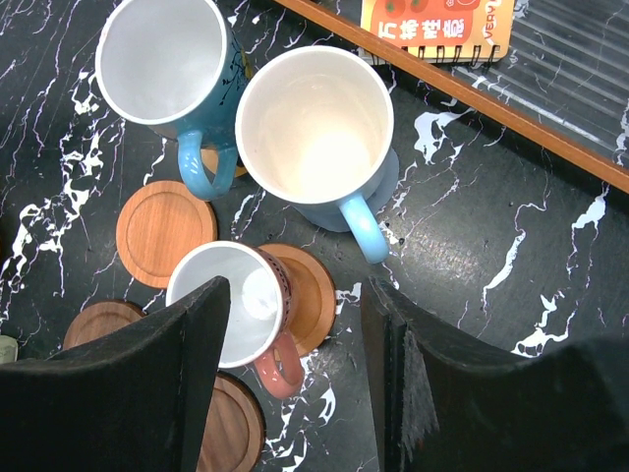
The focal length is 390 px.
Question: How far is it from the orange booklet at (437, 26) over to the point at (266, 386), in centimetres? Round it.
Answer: Roughly 27 centimetres.

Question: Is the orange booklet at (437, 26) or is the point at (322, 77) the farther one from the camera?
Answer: The orange booklet at (437, 26).

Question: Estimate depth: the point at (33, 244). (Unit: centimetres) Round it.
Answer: Roughly 35 centimetres.

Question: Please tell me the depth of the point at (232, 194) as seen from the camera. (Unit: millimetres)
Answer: Roughly 314 millimetres.

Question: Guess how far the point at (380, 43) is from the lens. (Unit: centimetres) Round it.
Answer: Roughly 27 centimetres.

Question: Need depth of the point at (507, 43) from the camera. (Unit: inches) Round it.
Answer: Roughly 10 inches.

